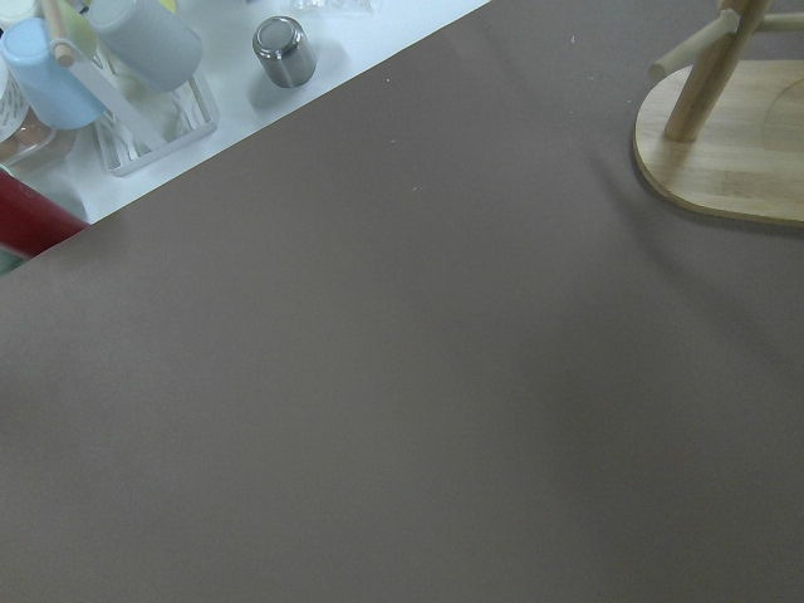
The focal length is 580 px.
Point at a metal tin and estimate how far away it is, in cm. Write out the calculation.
Location: (283, 50)
Edges: (261, 63), (306, 40)
Span in the image = √((306 − 261)² + (63 − 40)²) = 51 px
Actual span ≈ 5.3 cm
Distance from the camera = focal length × actual span / span in the image = 580 × 5.3 / 51 = 60.3 cm
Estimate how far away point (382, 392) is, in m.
0.440
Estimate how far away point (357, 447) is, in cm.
43.1
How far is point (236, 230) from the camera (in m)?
0.500
